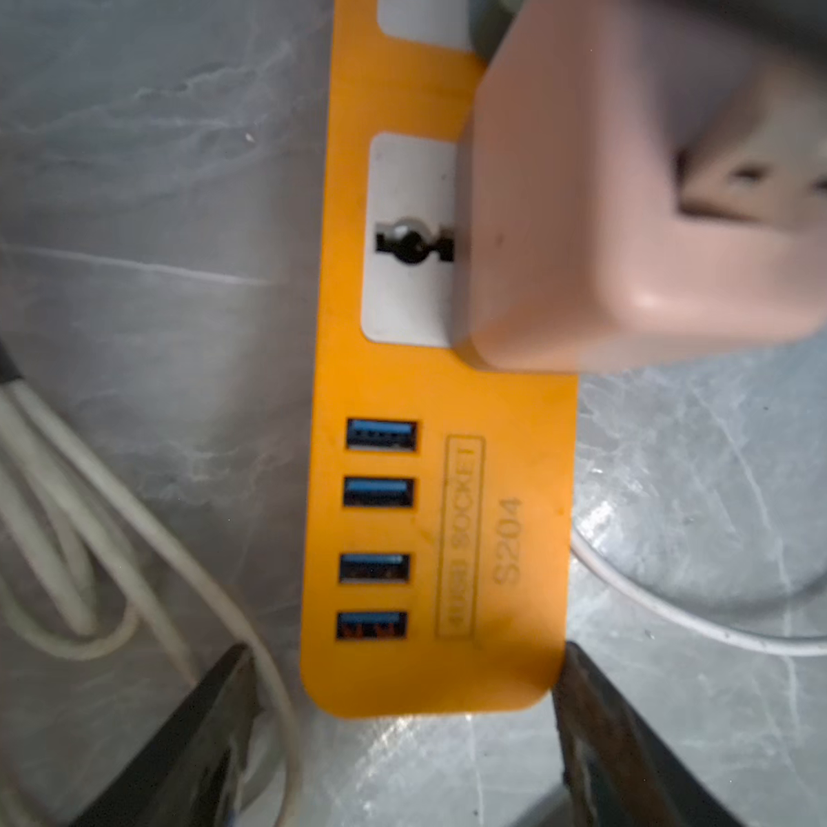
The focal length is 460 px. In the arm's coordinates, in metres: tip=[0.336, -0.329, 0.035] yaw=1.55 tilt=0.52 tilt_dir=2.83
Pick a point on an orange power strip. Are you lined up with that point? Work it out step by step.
Orange power strip: pixel (440, 545)
Spot straight below the gripper: (406, 667)
Error right in the image ≈ 0.003 m
Error up in the image ≈ 0.027 m
Image right, in the arm's axes = (cos(yaw), sin(yaw)) = (cos(1.55), sin(1.55)) = (0.021, 1.000)
Image up, in the arm's axes = (-sin(yaw), cos(yaw)) = (-1.000, 0.021)
Move = error right * image right + error up * image up = 0.003 * (0.021, 1.000) + 0.027 * (-1.000, 0.021) = (-0.027, 0.004) m
New position = tip + move = (0.336, -0.329) + (-0.027, 0.004) = (0.309, -0.325) m
Distance to move = sqrt((-0.027)^2 + 0.004^2) = 0.027 m
Lined up (within 0.02 m)? 0.027 >= 0.02, so no
